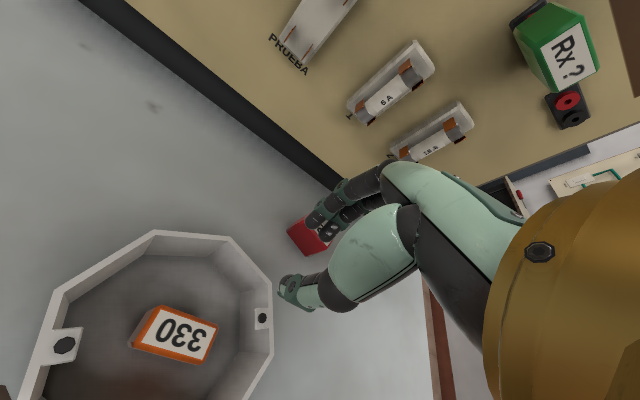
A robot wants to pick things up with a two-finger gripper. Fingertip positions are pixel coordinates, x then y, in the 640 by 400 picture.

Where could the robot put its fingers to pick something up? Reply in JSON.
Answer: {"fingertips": [[144, 379], [188, 299]]}

